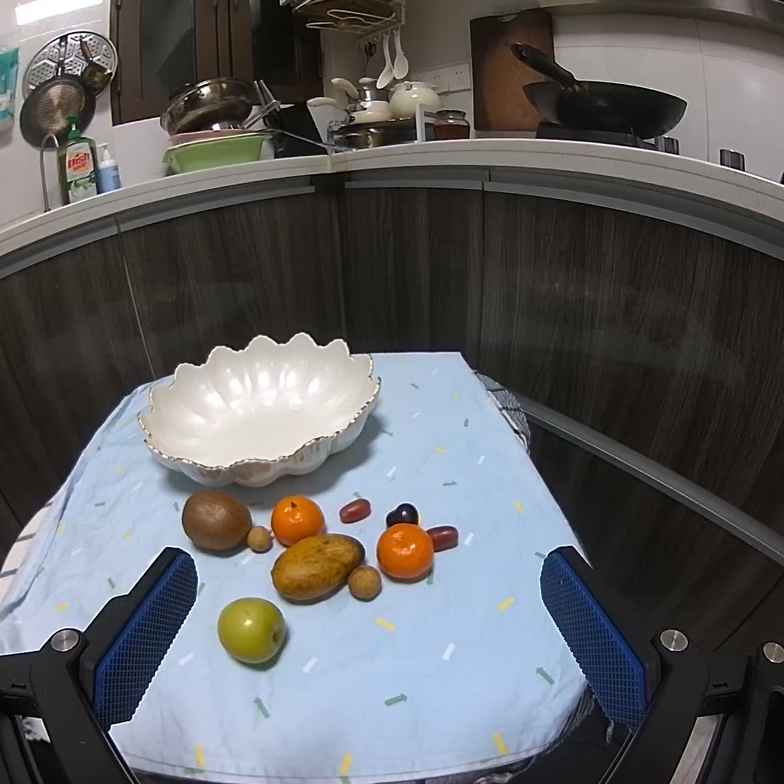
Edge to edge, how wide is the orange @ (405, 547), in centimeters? The orange @ (405, 547): about 4.4 cm.
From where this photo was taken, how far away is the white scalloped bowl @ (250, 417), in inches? Around 21.0 in.
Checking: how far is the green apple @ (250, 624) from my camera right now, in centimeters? It's about 24.7 cm away.
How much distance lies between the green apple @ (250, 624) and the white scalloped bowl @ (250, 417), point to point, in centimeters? They're about 32.8 cm apart.
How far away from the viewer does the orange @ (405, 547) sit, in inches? Roughly 12.2 in from the viewpoint.
